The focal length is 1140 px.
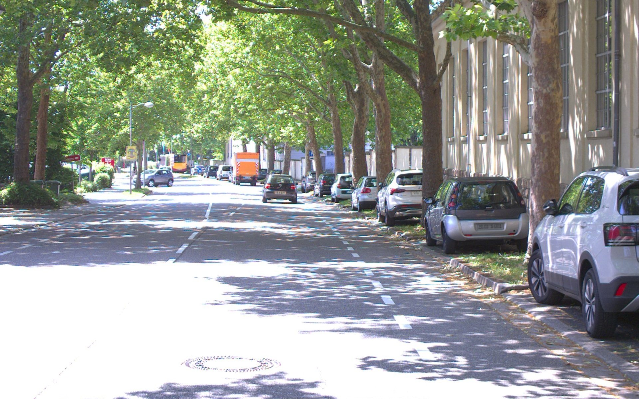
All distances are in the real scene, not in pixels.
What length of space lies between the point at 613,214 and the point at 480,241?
1144cm

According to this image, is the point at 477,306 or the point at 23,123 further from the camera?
the point at 23,123

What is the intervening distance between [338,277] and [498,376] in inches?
343

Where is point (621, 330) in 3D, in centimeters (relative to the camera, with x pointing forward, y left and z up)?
(1024, -273, -120)

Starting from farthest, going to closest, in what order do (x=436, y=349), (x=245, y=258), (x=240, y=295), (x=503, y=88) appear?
(x=503, y=88) → (x=245, y=258) → (x=240, y=295) → (x=436, y=349)

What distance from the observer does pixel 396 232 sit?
98.7ft

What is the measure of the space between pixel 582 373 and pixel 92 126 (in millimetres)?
56479

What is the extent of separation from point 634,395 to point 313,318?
477cm

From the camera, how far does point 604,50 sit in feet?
83.0

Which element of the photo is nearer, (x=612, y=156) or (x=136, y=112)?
(x=612, y=156)

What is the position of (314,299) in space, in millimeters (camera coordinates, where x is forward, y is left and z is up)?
(14159, 33, -1288)

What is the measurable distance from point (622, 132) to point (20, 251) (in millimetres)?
12344

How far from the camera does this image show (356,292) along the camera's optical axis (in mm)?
14903

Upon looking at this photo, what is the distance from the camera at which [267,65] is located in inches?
2454

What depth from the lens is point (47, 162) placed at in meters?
52.5

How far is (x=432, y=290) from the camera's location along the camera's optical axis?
607 inches

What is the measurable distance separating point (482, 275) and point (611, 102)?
33.2 ft

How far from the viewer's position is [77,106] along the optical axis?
5461cm

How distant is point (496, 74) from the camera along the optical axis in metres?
39.4

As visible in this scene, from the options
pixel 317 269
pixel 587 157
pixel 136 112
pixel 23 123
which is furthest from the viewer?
pixel 136 112

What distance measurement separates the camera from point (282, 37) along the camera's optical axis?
54.4 metres

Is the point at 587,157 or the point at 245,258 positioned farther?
the point at 587,157

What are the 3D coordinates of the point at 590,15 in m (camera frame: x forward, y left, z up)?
(25.60, -6.14, 4.01)
